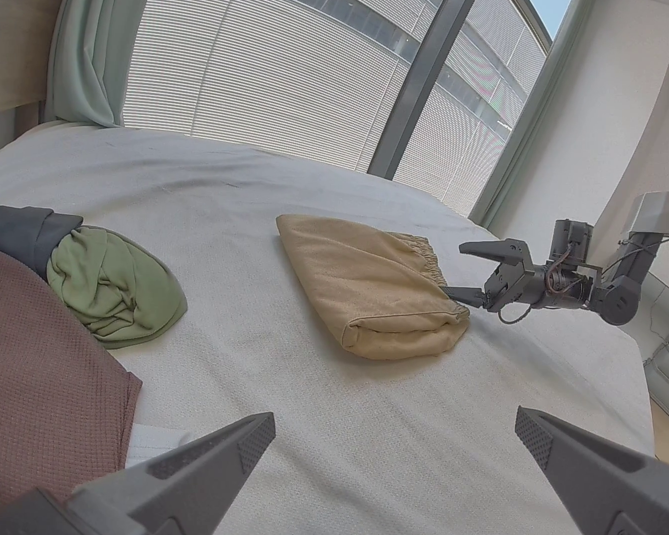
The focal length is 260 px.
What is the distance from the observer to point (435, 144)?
1.463 metres

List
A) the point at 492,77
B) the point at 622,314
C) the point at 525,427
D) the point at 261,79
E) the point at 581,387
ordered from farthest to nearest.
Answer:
1. the point at 492,77
2. the point at 261,79
3. the point at 581,387
4. the point at 622,314
5. the point at 525,427

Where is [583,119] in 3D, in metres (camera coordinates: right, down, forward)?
(1.729, -1.157, 1.190)

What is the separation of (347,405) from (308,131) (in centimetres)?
128.9

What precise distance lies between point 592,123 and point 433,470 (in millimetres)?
2345

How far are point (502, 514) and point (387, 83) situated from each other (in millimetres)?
1630

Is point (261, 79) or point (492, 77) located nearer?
point (261, 79)

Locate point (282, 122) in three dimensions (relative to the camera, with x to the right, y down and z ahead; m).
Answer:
(-0.260, -0.663, 1.130)

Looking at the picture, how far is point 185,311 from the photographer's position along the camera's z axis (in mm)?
219

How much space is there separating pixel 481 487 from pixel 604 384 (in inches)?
16.07

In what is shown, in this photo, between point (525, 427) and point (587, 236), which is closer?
point (525, 427)

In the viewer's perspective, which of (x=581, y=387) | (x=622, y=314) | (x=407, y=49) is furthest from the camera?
(x=407, y=49)

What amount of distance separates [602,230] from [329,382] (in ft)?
7.955

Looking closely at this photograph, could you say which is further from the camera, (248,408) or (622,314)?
(622,314)

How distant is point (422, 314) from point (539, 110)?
2.163 metres

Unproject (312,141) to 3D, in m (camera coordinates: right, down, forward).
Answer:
(-0.128, -0.627, 1.250)

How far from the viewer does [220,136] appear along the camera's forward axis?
3.420 feet

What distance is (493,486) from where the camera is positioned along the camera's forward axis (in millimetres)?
136

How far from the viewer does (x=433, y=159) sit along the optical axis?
1525 mm

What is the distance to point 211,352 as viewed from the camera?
0.195 meters

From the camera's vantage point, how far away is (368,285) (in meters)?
0.277

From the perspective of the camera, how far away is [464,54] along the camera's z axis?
1141 mm

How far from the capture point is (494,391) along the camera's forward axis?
0.760 feet
